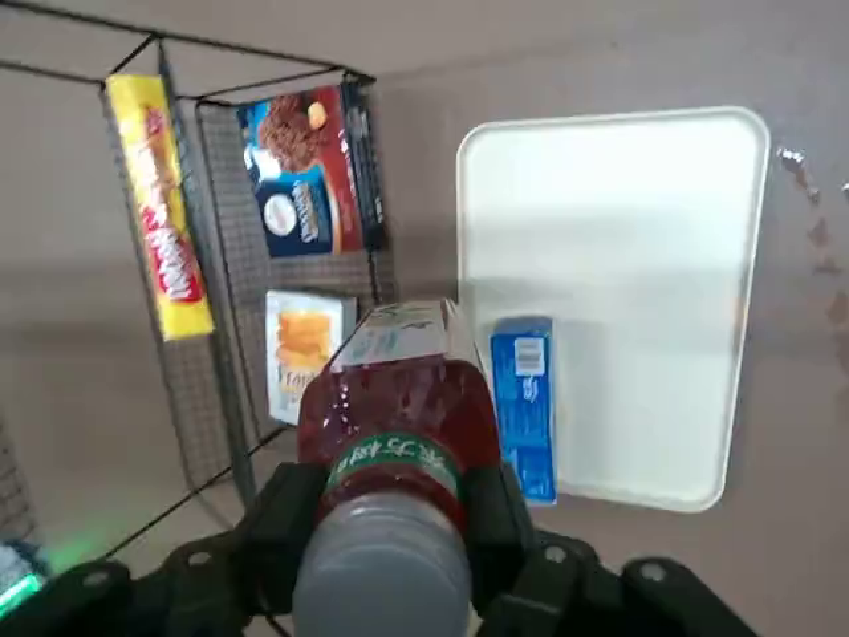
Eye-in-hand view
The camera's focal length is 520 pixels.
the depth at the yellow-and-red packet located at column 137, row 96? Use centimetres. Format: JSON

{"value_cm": 36.9}

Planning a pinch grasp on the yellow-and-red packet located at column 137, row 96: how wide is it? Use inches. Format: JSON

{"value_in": 1.3}

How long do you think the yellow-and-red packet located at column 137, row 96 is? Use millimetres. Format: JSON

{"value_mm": 196}

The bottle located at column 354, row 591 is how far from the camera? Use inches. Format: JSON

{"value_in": 3.9}

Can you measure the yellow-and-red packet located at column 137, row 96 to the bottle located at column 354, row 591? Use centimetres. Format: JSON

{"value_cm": 39.9}

